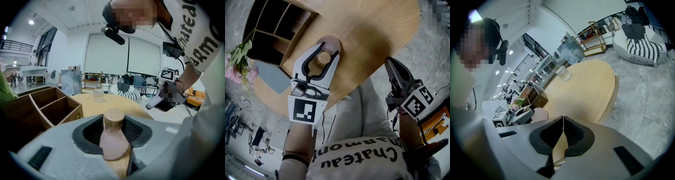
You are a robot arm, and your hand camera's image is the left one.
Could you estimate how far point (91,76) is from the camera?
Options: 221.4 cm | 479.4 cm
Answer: 221.4 cm
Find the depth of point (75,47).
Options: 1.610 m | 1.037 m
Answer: 1.610 m
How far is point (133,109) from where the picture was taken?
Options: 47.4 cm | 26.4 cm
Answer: 26.4 cm
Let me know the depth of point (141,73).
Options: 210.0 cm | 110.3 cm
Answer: 210.0 cm
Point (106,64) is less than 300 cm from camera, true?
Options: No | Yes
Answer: Yes
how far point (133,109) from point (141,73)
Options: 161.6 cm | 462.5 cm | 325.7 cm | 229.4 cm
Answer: 229.4 cm
